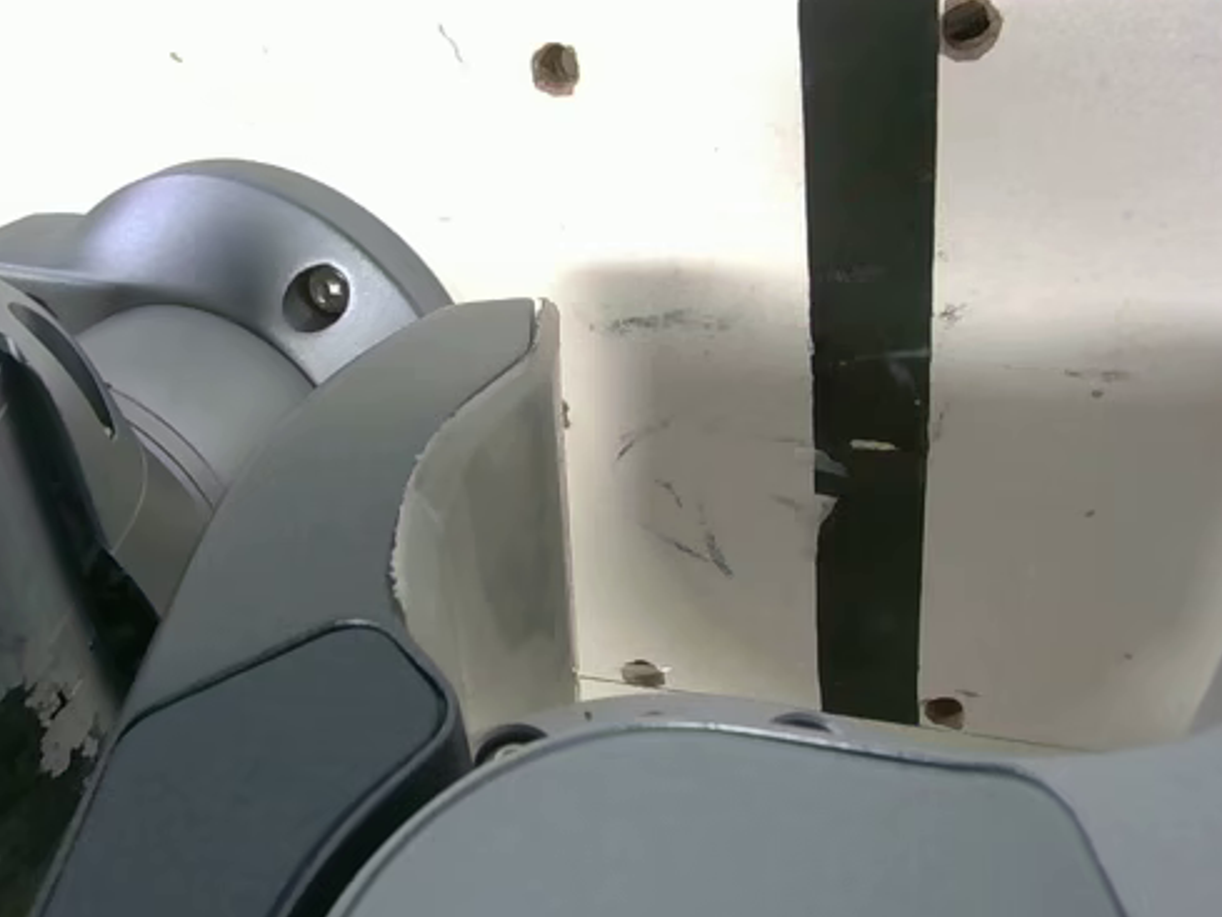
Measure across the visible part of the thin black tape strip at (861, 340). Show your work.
Actual size ≈ 1.9 cm
Endpoints: (814, 339), (928, 342)
Size in the image = √((928 - 814)² + (342 - 339)²) = 114 px
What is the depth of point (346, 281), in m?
0.187
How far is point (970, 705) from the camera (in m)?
0.202
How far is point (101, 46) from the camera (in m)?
0.195
